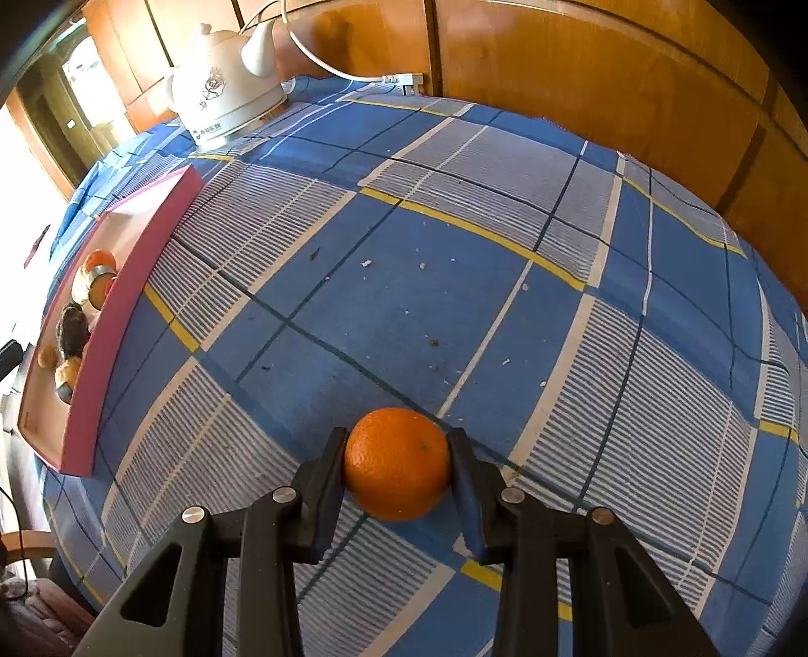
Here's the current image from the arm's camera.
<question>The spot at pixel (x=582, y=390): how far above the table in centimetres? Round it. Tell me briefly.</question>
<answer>It's 0 cm up.</answer>
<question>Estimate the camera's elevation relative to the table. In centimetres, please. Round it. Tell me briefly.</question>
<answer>The camera is at 13 cm.</answer>
